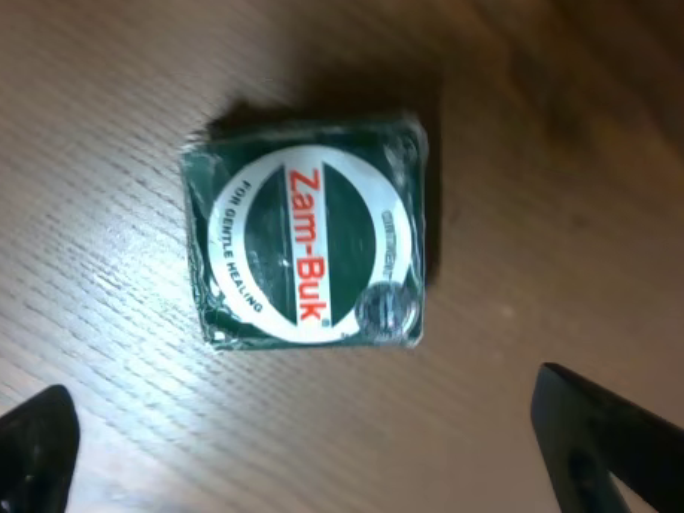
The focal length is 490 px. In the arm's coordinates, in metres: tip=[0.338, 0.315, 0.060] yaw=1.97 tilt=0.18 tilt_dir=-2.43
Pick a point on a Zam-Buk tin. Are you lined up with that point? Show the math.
Zam-Buk tin: at (307, 233)
Spot straight below the gripper: (300, 333)
Offset right in the picture ≈ 0.001 m
Offset up in the picture ≈ 0.029 m
Picture right, in the arm's axes = (cos(yaw), sin(yaw)) = (cos(1.97), sin(1.97)) = (-0.389, 0.921)
Picture up, in the arm's axes = (-sin(yaw), cos(yaw)) = (-0.921, -0.389)
Move = offset right × picture right + offset up × picture up = 0.001 × (-0.389, 0.921) + 0.029 × (-0.921, -0.389) = (-0.027, -0.010) m
Goal = tip + move = (0.338, 0.315) + (-0.027, -0.010) = (0.311, 0.305) m
Length of the move = √((-0.027)² + (-0.010)²) = 0.029 m
Lined up (within 0.02 m)? 0.029 ≥ 0.02, so no
